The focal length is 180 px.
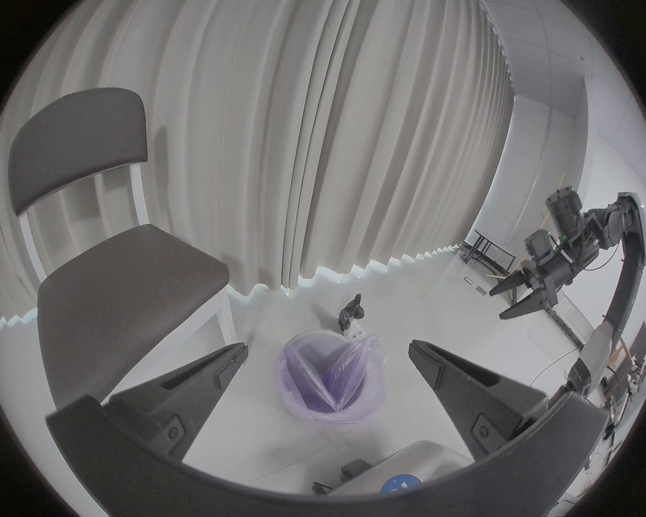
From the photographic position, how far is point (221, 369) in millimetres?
66

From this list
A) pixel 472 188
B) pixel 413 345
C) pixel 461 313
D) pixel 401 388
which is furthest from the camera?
pixel 472 188

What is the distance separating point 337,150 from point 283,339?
79.4 centimetres

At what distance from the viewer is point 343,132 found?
0.59 m

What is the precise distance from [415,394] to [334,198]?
2.967 feet

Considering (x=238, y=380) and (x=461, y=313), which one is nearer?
(x=238, y=380)

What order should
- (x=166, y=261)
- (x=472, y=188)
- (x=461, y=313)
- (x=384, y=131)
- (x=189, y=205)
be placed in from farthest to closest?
(x=472, y=188)
(x=461, y=313)
(x=384, y=131)
(x=189, y=205)
(x=166, y=261)

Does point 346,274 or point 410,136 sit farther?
point 346,274

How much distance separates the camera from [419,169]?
92.5cm

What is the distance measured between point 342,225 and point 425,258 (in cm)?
123.4

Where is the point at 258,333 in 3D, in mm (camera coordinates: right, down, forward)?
(-265, 306, 662)

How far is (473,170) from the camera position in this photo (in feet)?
4.35

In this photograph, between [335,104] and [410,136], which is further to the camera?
[410,136]

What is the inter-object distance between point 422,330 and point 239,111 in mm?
1245

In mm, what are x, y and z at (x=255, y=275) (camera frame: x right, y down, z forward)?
(-324, 83, 805)

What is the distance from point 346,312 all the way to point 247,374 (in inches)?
17.76

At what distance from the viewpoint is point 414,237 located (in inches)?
56.09

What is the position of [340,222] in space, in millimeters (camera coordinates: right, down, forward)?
(95, -191, 912)

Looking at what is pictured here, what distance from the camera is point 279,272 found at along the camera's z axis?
2.619ft

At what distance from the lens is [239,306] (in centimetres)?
74.7

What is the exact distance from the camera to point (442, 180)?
1.16 m

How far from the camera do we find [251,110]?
0.39m

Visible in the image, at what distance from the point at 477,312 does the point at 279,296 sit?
58.67 inches
